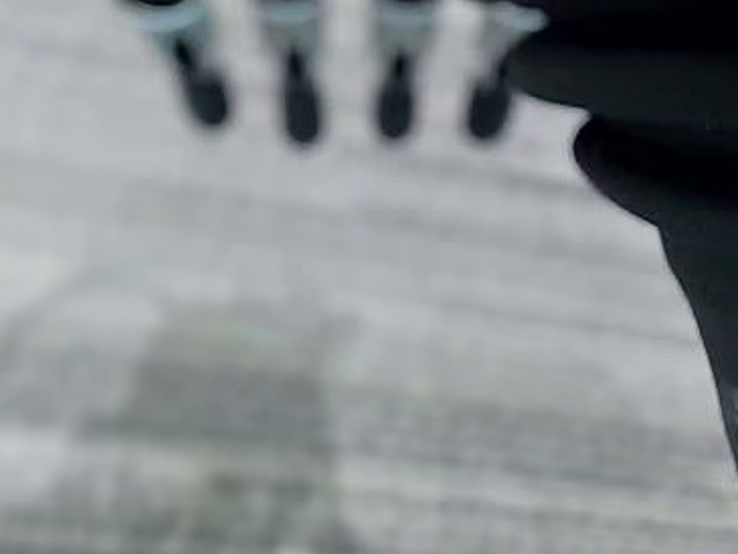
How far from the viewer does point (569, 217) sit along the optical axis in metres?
0.349

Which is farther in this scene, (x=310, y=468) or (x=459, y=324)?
(x=459, y=324)

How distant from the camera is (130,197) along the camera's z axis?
0.988 ft

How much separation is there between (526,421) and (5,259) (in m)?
0.238

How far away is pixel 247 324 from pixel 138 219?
0.073m

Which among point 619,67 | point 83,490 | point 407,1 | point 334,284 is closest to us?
point 619,67

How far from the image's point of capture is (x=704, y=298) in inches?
3.35

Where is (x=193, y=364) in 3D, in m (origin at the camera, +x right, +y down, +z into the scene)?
(-0.074, 0.037, 0.270)

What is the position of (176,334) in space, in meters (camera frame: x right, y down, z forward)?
(-0.082, 0.024, 0.274)

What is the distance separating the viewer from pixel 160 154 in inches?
12.43

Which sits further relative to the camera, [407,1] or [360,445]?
[360,445]

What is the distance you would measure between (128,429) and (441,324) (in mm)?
143

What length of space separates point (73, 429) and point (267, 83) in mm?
204

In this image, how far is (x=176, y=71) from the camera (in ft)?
0.440

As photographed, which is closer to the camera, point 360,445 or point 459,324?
point 360,445

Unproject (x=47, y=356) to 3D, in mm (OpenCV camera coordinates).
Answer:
(-129, 32, 259)

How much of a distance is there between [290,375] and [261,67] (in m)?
0.183

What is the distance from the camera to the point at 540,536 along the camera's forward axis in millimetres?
266

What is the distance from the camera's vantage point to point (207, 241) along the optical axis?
0.980 feet

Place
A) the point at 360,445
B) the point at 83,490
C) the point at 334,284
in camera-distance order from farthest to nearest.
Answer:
the point at 334,284 → the point at 360,445 → the point at 83,490

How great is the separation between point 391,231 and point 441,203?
3.6cm

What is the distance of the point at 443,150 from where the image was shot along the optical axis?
35.5 cm

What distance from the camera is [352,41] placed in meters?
0.383
